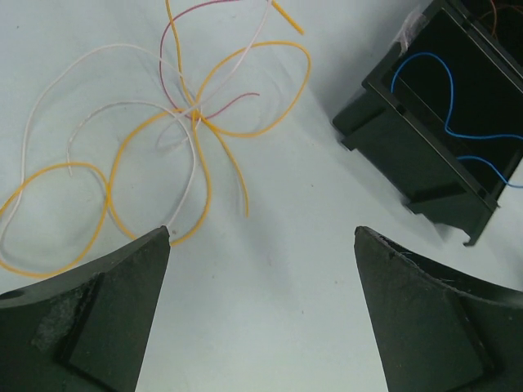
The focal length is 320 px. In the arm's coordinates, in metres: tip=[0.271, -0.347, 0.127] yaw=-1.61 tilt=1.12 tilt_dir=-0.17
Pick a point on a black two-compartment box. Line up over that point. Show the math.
Black two-compartment box: at (396, 128)
Where the gripper would land: (224, 250)
Error right in the picture ≈ 0.121 m
Error up in the picture ≈ 0.090 m
Picture right, in the arm's axes = (cos(yaw), sin(yaw)) = (cos(-1.61), sin(-1.61)) = (-0.039, -0.999)
Picture up, in the arm's axes = (-sin(yaw), cos(yaw)) = (0.999, -0.039)
Move = error right × picture right + error up × picture up = 0.121 × (-0.039, -0.999) + 0.090 × (0.999, -0.039) = (0.085, -0.124) m
Goal = tip + move = (0.271, -0.347) + (0.085, -0.124) = (0.356, -0.471) m
Distance to move = √(0.085² + (-0.124)²) = 0.150 m
Lined up before moving (within 0.02 m)? 0.150 ≥ 0.02, so no
